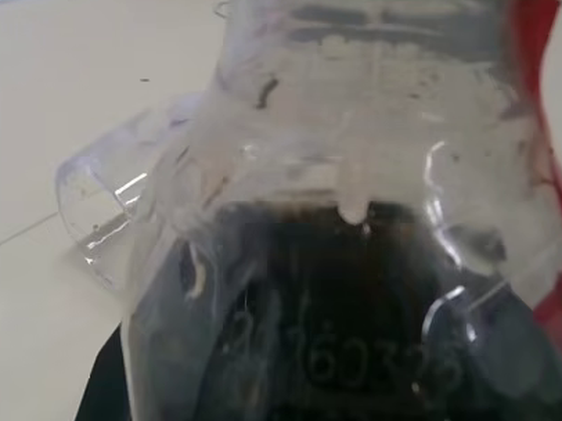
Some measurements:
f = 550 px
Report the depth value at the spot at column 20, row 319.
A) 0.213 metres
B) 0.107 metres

A

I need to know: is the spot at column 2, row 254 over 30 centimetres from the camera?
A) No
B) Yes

A

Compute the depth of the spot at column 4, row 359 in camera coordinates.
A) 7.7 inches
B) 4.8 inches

A

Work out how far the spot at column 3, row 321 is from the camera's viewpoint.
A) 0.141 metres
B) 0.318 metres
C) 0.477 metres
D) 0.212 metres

D

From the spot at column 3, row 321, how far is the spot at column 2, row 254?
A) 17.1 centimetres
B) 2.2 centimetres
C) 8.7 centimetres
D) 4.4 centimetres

D

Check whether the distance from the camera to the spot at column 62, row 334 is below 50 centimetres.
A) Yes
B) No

A

